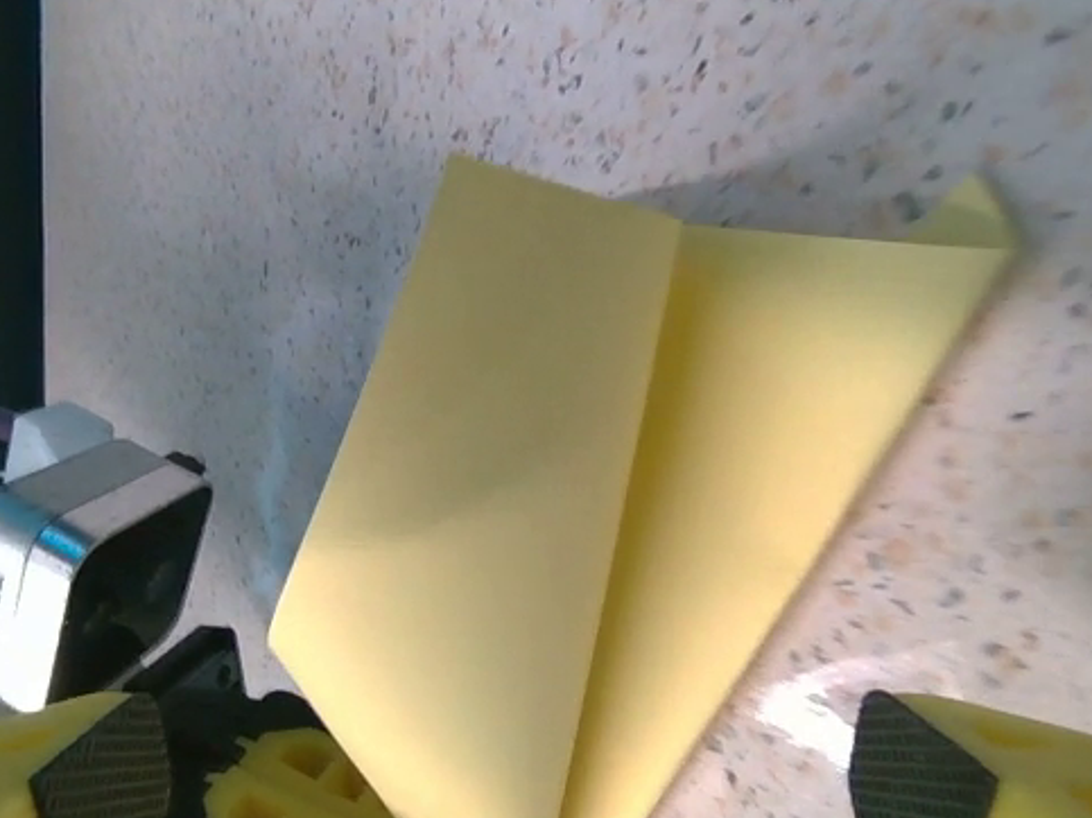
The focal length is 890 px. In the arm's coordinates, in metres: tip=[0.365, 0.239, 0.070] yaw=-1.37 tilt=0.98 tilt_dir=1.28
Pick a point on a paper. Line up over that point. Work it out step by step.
Paper: pixel (625, 416)
Spot straight below the gripper: (846, 624)
Gap right in the image ≈ -0.022 m
Gap up in the image ≈ 0.031 m
Image right, in the arm's axes = (cos(yaw), sin(yaw)) = (cos(-1.37), sin(-1.37)) = (0.199, -0.980)
Image up, in the arm's axes = (-sin(yaw), cos(yaw)) = (0.980, 0.199)
Move = gap right × image right + gap up × image up = -0.022 × (0.199, -0.980) + 0.031 × (0.980, 0.199) = (0.026, 0.028) m
Target = tip + move = (0.365, 0.239) + (0.026, 0.028) = (0.391, 0.267) m
Length of the move = √(0.026² + 0.028²) = 0.038 m
Lined up already (within 0.02 m)? 0.038 ≥ 0.02, so no
